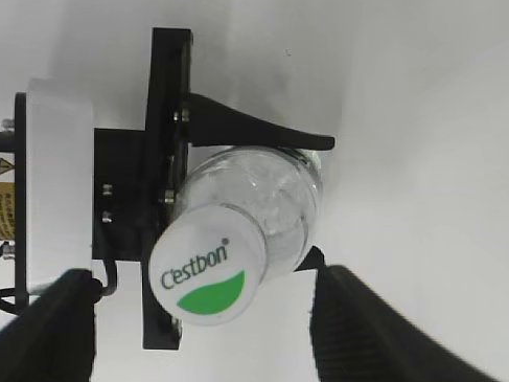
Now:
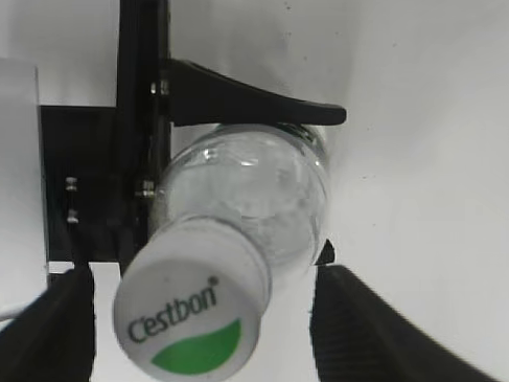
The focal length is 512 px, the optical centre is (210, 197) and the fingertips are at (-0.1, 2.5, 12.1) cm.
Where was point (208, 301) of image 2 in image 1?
[221, 256]
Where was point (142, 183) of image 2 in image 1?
[164, 192]
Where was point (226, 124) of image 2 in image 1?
[235, 145]
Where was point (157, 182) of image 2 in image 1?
[176, 191]
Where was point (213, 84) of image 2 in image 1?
[226, 114]
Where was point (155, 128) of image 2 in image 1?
[176, 148]
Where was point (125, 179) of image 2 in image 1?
[150, 188]
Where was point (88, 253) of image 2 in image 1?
[115, 252]
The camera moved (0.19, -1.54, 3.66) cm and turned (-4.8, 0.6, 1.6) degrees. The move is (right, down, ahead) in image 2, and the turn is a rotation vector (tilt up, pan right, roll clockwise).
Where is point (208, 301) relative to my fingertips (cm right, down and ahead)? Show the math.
Match in image 1: (221, 256)
Lens distortion: small
Corrected for the turn = (221, 256) rotated by (4.8, -0.6, -1.6) degrees = (217, 213)
Disparity in y = 213 - 301 = -88 px
Pixels from centre = 213 - 197 = 16 px
Depth = (focal length * move down - pixels from centre * move ahead) / disparity = (512 * (-1.54) - 16 * 3.66) / (-88) = (-788.48 - 58.56) / (-88) = -847.04 / (-88) = 9.6 cm
Right of the camera = (x - centre x) * depth / focal length = (208 - 210) * 9.6 / 512 = 0.0 cm
Down from the camera = (y - centre y) * depth / focal length = (301 - 197) * 9.6 / 512 = 1.9 cm
Offset = (right, down, depth) - fingertips = (0.0, 1.9, 9.6) - (-0.1, 2.5, 12.1) = (0.1, -0.6, -2.5) cm
Between the fingers? maybe
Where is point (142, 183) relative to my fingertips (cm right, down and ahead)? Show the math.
Match in image 1: (164, 192)
Lens distortion: small
Corrected for the turn = (164, 192) rotated by (4.8, -0.6, -1.6) degrees = (158, 150)
Disparity in y = 150 - 183 = -33 px
Pixels from centre = 150 - 197 = -47 px
Depth = (focal length * move down - pixels from centre * move ahead) / disparity = (512 * (-1.54) - (-47) * 3.66) / (-33) = (-788.48 - (-172.02)) / (-33) = -616.46 / (-33) = 18.7 cm
Right of the camera = (x - centre x) * depth / focal length = (142 - 210) * 18.7 / 512 = -2.5 cm
Down from the camera = (y - centre y) * depth / focal length = (183 - 197) * 18.7 / 512 = -0.5 cm
Offset = (right, down, depth) - fingertips = (-2.5, -0.5, 18.7) - (-0.1, 2.5, 12.1) = (-2.4, -3.0, 6.6) cm
Between the fingers? no
